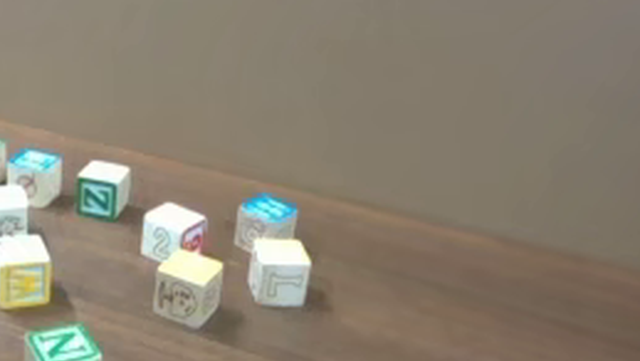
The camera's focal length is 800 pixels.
Could you estimate how far the point at x=11, y=174 is from the camera?

21.5 inches

From the camera, how far is the point at x=100, y=312?

17.6 inches

How far is the point at x=273, y=263 located from the point at x=495, y=295?

6.3 inches

